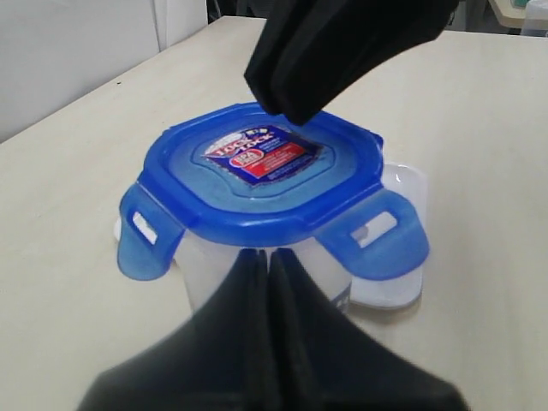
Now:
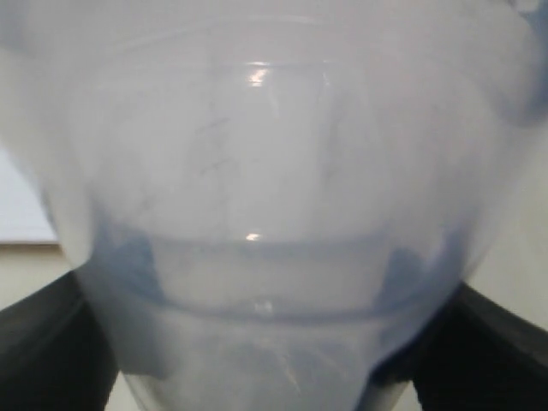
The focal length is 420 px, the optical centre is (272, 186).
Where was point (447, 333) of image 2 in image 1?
on the gripper
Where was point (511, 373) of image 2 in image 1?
on the gripper
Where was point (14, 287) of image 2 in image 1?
[169, 285]
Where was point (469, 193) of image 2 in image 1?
[478, 295]
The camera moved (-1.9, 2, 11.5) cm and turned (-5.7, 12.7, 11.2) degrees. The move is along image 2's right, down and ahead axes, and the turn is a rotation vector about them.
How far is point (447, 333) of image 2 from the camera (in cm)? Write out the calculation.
In image 1: it moves with the camera, so can't triangulate
Depth ~ 9.0 cm
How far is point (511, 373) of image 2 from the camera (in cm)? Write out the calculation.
In image 1: it moves with the camera, so can't triangulate
Depth ~ 7.3 cm
